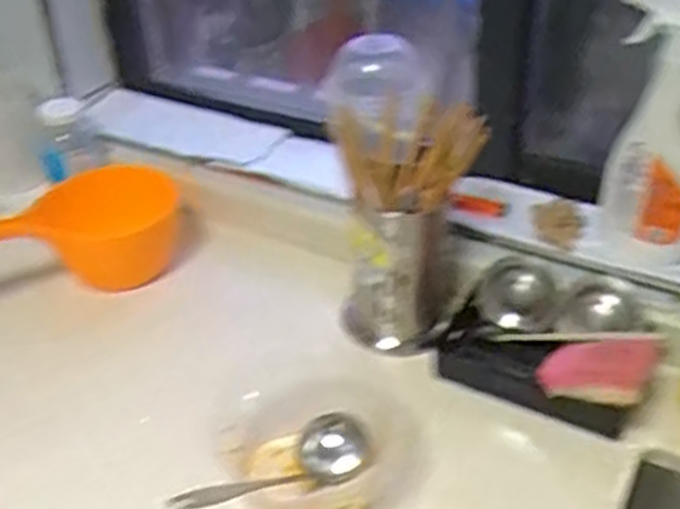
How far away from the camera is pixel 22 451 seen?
76.6 cm

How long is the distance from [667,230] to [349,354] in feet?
1.103

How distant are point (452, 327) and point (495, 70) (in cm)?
29.1

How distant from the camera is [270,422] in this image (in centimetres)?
79.2

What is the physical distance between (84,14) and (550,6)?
64.0cm

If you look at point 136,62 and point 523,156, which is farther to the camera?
point 136,62

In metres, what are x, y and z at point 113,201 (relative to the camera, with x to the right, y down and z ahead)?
(-0.268, -0.062, 0.959)

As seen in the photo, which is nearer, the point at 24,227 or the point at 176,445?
the point at 176,445

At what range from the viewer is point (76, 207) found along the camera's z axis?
0.934 m

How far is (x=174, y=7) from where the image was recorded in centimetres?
127.6

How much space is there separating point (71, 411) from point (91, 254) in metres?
0.206

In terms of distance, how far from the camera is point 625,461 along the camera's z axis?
0.759 m

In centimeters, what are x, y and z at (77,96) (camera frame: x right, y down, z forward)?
(-37.5, -22.6, 115.2)

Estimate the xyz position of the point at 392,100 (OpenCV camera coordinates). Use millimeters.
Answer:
(54, -159, 848)

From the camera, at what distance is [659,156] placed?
0.789m

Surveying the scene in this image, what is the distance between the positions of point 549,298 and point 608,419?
138mm

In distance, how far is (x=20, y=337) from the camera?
2.899ft

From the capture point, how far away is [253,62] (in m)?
1.380

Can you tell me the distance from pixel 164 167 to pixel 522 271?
1.523 feet

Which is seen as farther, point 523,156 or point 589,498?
point 523,156

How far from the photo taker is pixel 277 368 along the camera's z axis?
2.708 ft

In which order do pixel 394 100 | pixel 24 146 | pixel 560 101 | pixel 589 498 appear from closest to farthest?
1. pixel 589 498
2. pixel 394 100
3. pixel 560 101
4. pixel 24 146

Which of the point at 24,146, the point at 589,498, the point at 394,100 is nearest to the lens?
the point at 589,498
